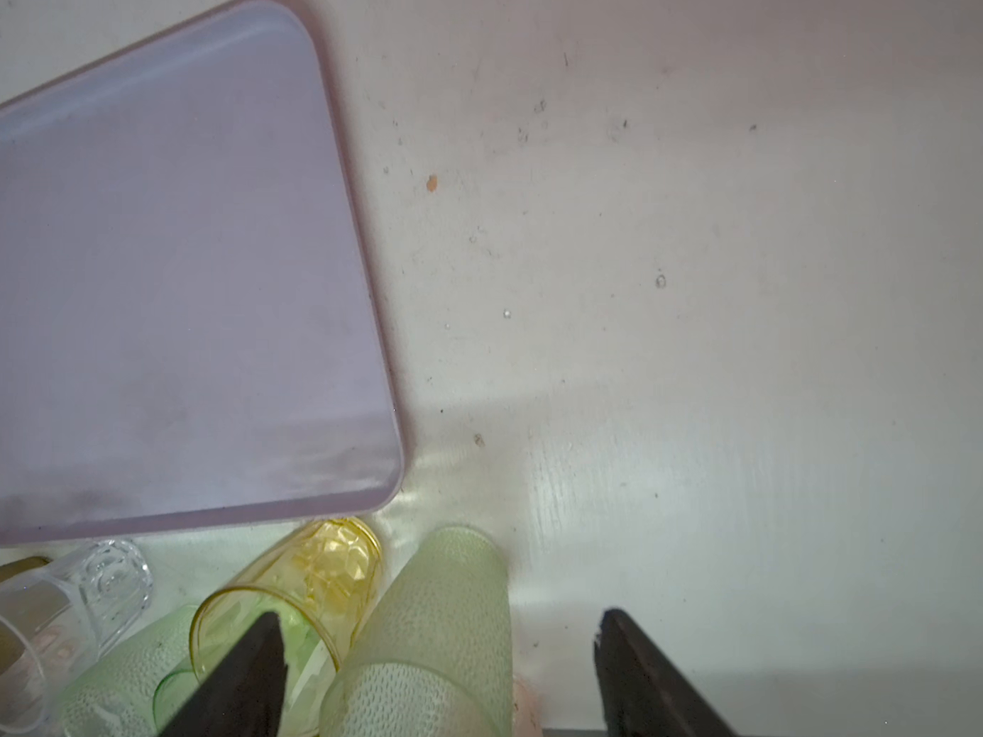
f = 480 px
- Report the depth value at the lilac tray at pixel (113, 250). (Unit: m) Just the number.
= 0.306
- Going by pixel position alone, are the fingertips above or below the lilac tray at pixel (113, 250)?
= below
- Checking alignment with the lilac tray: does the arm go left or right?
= left
